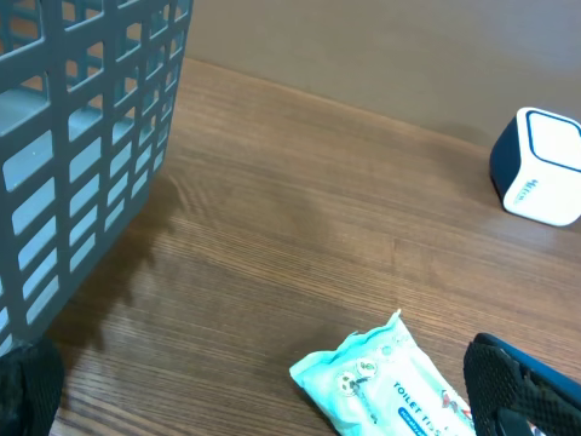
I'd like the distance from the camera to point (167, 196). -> 0.347 metres
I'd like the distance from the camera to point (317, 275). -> 0.323 metres
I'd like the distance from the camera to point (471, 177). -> 0.518 metres
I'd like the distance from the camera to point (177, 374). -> 0.233 metres
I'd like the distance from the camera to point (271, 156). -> 0.439 metres
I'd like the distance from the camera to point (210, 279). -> 0.292 metres
